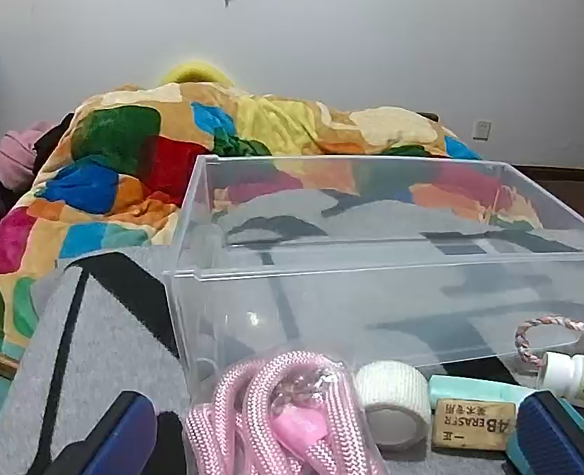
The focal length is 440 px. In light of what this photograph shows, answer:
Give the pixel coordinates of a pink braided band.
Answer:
(564, 338)

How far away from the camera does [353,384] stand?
0.171 meters

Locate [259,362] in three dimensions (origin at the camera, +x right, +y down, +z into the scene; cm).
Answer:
(-1.6, 6.0, 20.3)

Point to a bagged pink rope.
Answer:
(288, 473)

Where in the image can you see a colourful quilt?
(196, 147)

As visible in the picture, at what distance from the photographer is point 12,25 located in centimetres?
133.7

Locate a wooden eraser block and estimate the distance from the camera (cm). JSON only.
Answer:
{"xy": [472, 425], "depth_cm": 17.7}

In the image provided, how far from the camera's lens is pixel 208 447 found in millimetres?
159

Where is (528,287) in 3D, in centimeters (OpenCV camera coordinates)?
(12.7, 2.5, 20.8)

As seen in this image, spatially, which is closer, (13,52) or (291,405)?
(291,405)

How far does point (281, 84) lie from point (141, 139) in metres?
1.124

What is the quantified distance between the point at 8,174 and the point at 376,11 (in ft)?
4.755

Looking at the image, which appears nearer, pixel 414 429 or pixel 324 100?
pixel 414 429

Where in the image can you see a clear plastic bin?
(394, 267)

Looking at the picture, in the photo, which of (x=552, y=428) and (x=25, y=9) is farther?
(x=25, y=9)

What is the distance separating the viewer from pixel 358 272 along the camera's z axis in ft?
0.623

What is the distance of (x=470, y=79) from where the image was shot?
179.0 centimetres

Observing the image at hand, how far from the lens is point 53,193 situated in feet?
2.041

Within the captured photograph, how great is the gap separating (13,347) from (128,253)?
0.210 m

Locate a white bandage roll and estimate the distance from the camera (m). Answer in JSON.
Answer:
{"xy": [394, 398], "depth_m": 0.167}

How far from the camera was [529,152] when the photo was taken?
204.2 cm

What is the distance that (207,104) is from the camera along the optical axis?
836 mm

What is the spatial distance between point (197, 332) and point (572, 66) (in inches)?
92.87
